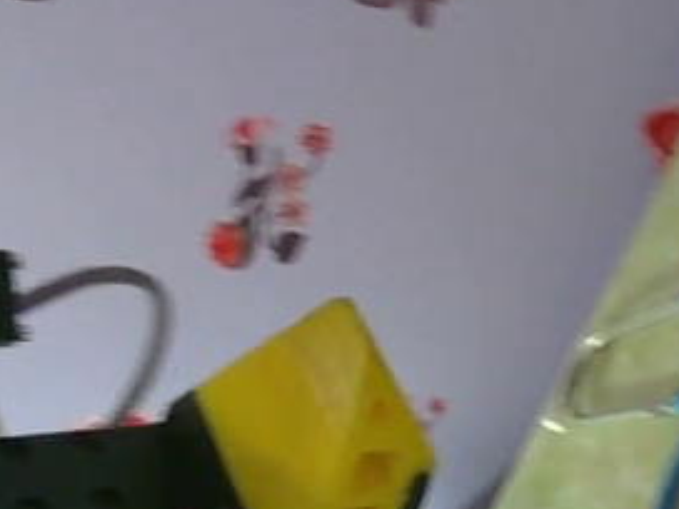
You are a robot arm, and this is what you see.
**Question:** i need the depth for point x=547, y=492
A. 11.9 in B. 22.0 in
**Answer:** B. 22.0 in

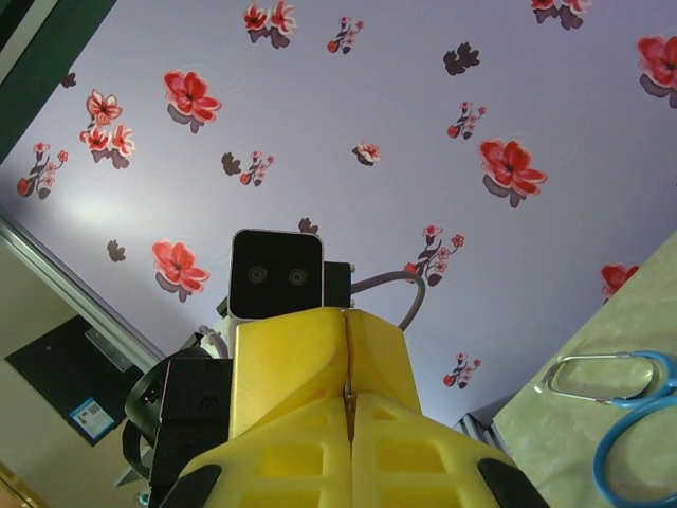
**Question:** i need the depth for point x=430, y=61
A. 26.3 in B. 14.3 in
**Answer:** A. 26.3 in

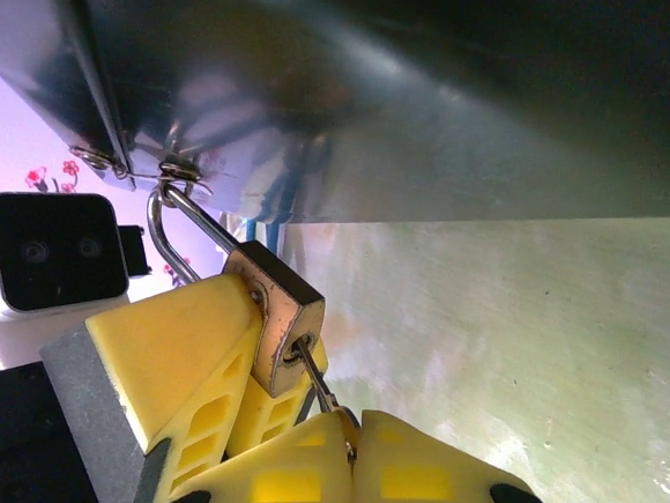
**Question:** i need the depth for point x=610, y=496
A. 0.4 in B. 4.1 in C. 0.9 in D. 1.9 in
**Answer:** B. 4.1 in

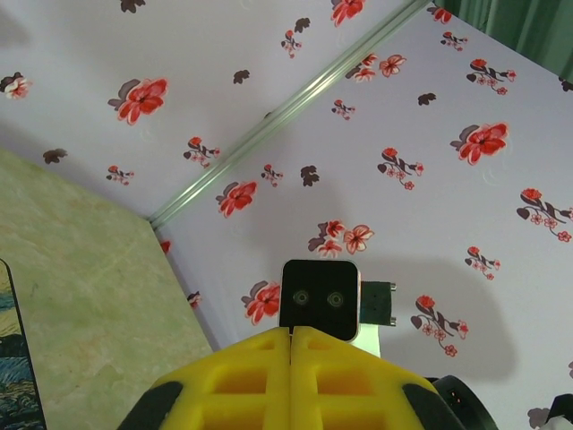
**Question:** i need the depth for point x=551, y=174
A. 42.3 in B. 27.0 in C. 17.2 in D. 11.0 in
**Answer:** B. 27.0 in

